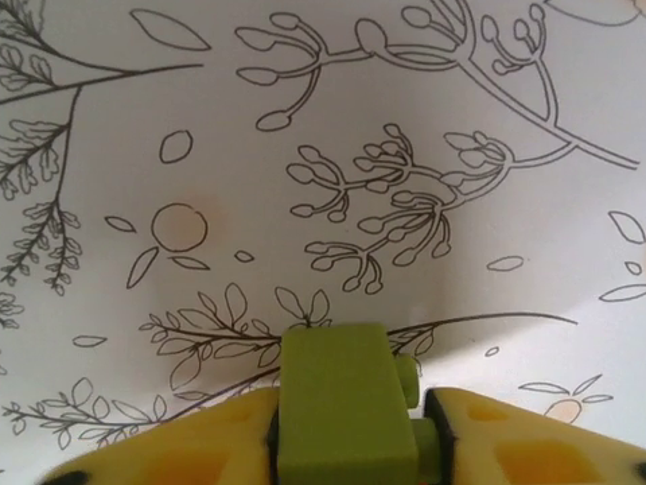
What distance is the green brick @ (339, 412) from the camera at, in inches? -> around 3.2 inches
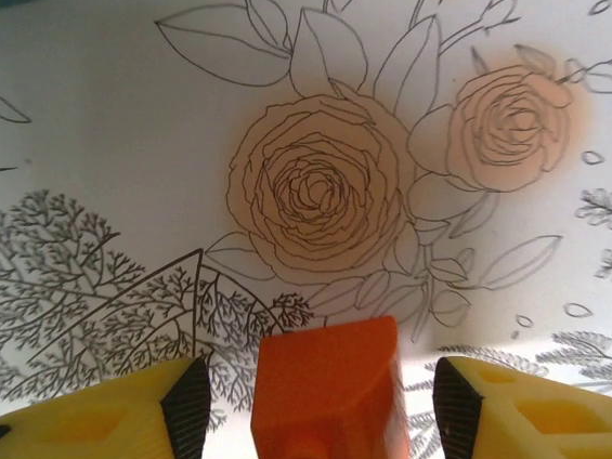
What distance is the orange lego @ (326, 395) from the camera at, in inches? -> around 3.0 inches
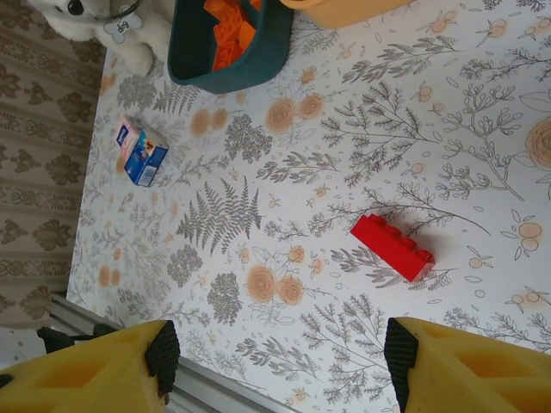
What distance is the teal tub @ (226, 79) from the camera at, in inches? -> around 15.5 inches
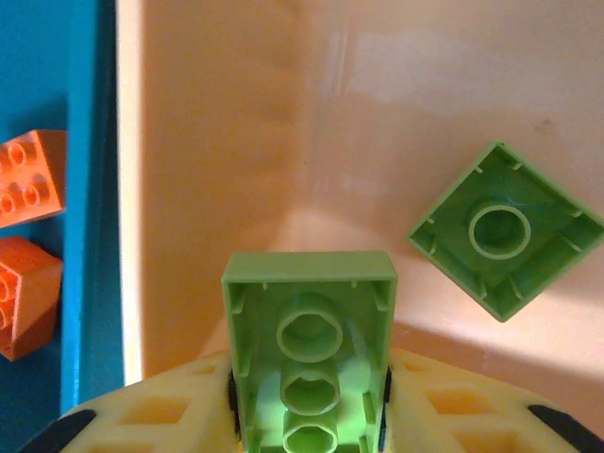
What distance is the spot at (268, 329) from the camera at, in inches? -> around 3.1 inches
